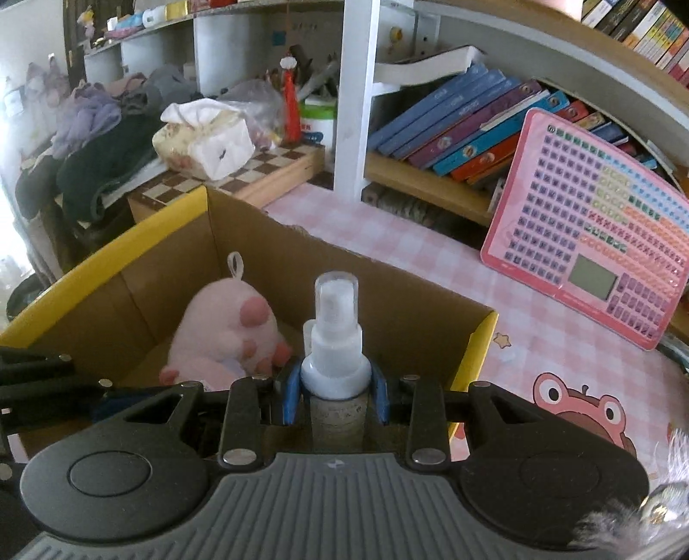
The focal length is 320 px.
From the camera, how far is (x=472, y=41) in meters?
0.426

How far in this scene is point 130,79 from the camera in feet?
1.709

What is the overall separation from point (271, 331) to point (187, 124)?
1.067ft

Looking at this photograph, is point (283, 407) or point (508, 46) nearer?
point (283, 407)

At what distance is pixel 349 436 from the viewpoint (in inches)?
4.75

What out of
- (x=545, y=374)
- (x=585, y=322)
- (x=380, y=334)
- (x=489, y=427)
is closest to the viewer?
(x=489, y=427)

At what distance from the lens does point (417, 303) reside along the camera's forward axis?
186mm

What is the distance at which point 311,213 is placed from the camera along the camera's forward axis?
43.1cm

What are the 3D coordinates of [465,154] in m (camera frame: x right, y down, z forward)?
(0.192, -0.192, 0.411)

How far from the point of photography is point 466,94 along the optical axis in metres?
0.361

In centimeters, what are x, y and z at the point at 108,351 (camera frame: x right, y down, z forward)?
(-18.2, 5.2, 21.5)

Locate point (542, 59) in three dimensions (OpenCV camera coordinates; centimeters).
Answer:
(36.7, -39.7, 36.5)

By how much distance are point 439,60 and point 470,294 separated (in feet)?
0.959

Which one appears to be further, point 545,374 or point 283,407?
point 545,374

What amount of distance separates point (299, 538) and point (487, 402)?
0.063 meters

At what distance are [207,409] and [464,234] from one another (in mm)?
451

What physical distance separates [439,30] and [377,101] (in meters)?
0.265

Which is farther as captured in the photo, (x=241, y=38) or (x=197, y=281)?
(x=241, y=38)

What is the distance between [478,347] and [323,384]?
84 mm

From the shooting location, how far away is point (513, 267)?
35.7 cm

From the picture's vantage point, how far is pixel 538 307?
330 mm

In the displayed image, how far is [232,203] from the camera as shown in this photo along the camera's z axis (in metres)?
0.235

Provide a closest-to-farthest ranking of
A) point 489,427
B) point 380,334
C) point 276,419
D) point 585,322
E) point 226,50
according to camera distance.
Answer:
point 489,427, point 276,419, point 380,334, point 585,322, point 226,50
